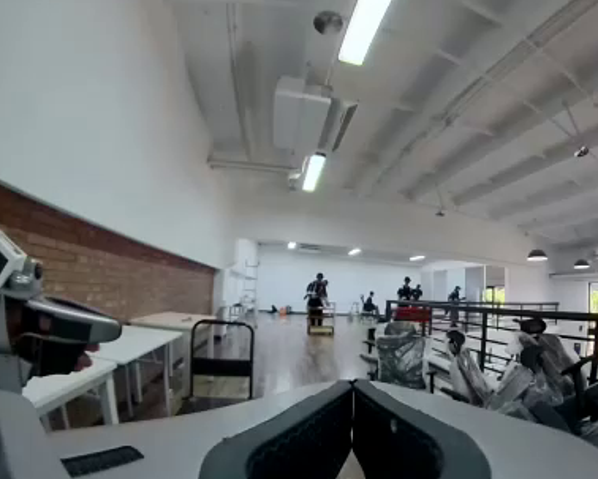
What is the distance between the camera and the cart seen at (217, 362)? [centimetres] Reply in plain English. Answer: Relative to the camera, the cart seen at (217, 362) sits at a depth of 176.9 cm.
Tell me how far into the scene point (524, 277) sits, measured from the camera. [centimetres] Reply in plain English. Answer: The depth of point (524, 277) is 401.0 cm.
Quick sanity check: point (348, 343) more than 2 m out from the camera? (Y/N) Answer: Y
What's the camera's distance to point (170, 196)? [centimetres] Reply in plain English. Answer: The distance between the lens and point (170, 196) is 236.8 cm.
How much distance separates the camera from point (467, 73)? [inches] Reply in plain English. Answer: From the lens, point (467, 73) is about 74.4 in away.
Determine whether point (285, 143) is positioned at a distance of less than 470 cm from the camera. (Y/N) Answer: Y
